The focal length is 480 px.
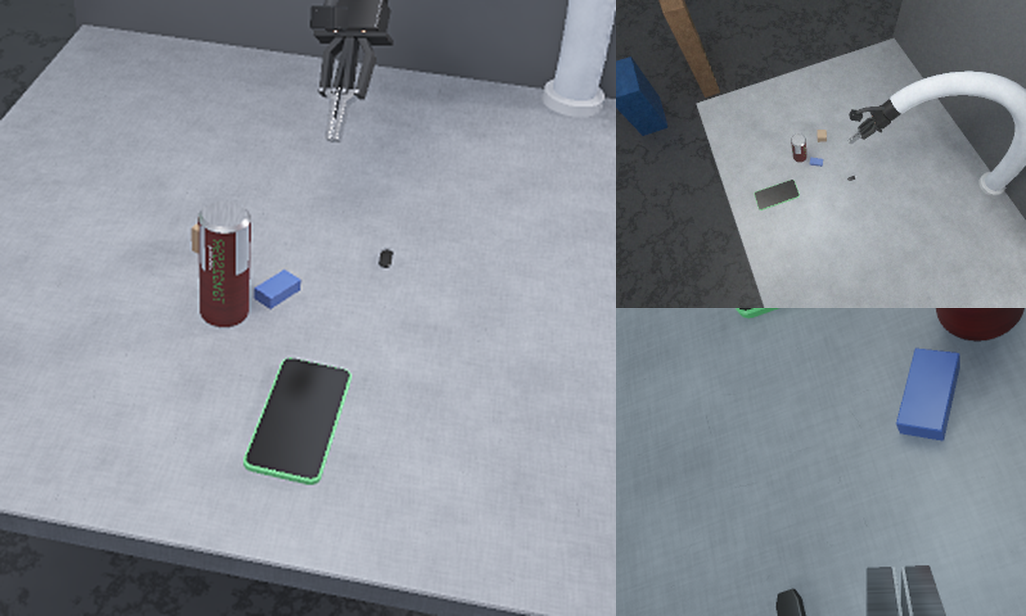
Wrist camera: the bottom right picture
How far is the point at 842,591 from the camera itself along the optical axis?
262mm

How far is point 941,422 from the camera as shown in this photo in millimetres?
256

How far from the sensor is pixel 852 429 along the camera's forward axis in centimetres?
28.8

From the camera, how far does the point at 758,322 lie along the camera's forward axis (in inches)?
13.15
